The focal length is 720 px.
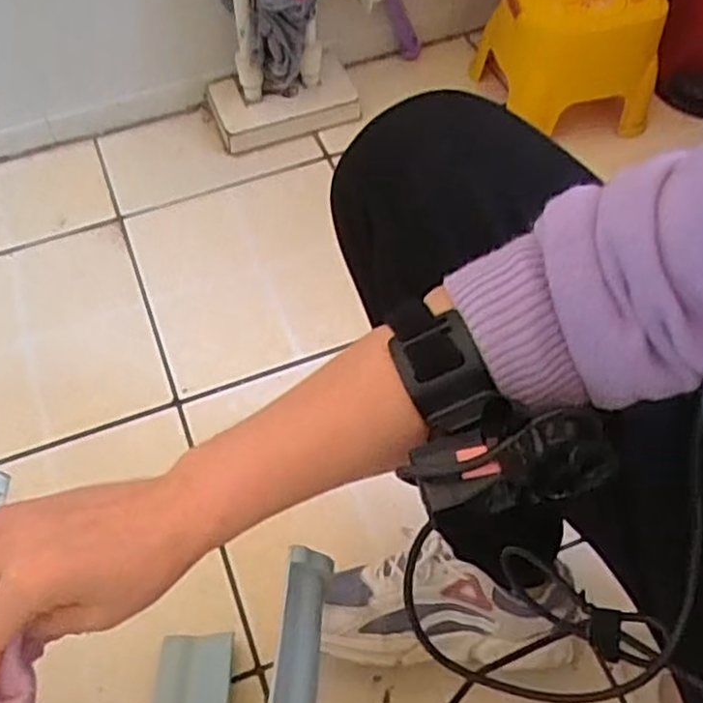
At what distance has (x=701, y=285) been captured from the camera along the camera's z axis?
272 millimetres

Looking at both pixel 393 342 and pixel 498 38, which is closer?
pixel 393 342

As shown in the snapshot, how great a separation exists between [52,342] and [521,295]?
72.9 cm

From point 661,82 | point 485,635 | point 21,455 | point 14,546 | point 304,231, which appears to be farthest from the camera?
point 661,82

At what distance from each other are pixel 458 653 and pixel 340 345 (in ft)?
1.236

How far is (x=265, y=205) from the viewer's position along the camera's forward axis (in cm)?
102.3

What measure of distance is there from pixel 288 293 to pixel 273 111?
0.314 m

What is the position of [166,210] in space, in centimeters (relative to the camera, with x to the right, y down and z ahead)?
(-26.2, -19.9, 100.3)

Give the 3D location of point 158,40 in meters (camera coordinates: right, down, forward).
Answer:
(-0.269, -0.431, 0.985)

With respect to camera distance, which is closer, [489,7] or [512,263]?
[512,263]

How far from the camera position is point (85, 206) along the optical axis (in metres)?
1.002

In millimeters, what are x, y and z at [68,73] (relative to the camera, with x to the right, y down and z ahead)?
(-397, -389, 985)

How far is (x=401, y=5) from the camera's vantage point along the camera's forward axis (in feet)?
3.474

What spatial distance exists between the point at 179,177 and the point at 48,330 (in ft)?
0.961

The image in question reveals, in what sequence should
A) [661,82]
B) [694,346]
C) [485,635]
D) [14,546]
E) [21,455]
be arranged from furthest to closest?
[661,82], [21,455], [485,635], [14,546], [694,346]

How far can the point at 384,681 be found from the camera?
0.697 meters

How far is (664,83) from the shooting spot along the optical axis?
1.097 m

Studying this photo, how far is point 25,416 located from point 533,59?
811mm

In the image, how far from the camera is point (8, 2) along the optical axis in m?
0.879

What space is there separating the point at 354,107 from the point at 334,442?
855 millimetres

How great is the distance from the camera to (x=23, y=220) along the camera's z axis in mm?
991

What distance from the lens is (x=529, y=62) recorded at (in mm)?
1004

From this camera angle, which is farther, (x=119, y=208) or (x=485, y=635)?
(x=119, y=208)
